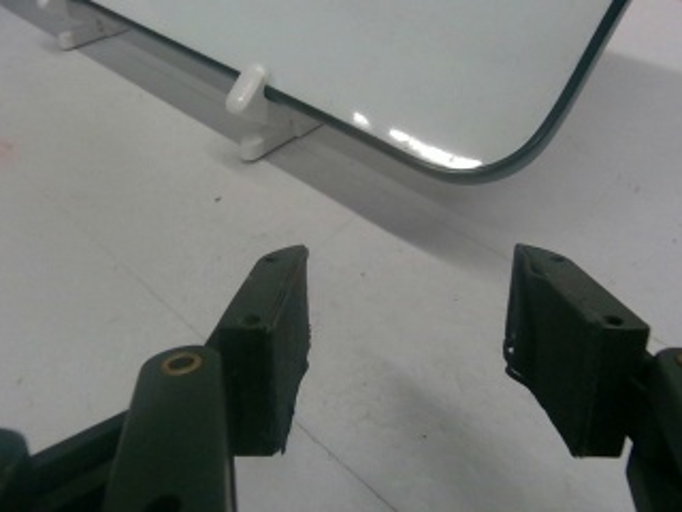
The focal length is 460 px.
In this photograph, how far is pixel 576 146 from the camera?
0.211 m

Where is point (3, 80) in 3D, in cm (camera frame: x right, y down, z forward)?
(-18.6, -9.7, 26.6)

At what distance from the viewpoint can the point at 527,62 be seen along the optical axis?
0.145 metres

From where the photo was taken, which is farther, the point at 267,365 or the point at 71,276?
the point at 71,276

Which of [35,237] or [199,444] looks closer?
[199,444]

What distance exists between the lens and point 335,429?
0.132 metres

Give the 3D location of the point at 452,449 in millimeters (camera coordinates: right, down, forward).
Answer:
(31, 53, 126)

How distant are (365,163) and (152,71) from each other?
14.6 cm

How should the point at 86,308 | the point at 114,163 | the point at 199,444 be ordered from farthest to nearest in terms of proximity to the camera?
the point at 114,163 > the point at 86,308 > the point at 199,444

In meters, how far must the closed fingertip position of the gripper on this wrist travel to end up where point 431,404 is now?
0.045

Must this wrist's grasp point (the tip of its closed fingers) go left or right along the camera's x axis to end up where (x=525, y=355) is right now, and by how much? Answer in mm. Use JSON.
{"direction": "right", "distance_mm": 20}

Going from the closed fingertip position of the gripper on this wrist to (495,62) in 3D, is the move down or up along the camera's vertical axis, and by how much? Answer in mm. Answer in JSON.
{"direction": "up", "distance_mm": 70}

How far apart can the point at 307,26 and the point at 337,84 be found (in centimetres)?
3.1

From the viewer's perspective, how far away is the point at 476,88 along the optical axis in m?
0.152

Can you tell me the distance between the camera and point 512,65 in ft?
0.482

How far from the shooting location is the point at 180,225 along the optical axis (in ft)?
0.614

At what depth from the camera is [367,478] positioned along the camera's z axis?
123 millimetres

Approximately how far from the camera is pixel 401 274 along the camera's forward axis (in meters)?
0.167

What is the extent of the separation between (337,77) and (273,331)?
131mm

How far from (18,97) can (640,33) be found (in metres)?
0.368

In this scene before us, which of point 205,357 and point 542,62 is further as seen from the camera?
point 542,62

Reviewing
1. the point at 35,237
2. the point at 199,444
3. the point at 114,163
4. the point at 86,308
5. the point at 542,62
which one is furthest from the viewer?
the point at 114,163

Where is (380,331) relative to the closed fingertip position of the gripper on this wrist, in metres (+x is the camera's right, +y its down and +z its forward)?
(-0.002, 0.018, 0.040)

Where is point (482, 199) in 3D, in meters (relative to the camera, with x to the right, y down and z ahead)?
(0.059, -0.024, 0.190)

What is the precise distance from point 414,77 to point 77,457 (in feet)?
0.483

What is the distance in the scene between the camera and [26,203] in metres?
0.199

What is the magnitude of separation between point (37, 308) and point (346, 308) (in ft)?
0.349
